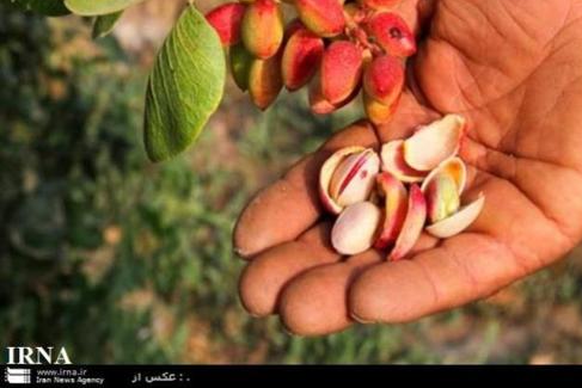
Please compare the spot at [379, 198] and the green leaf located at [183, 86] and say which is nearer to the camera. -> green leaf located at [183, 86]
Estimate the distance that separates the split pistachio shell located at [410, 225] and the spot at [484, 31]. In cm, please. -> 8.7
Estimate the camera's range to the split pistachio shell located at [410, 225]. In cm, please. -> 69.0
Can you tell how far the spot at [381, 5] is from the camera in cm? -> 67.2
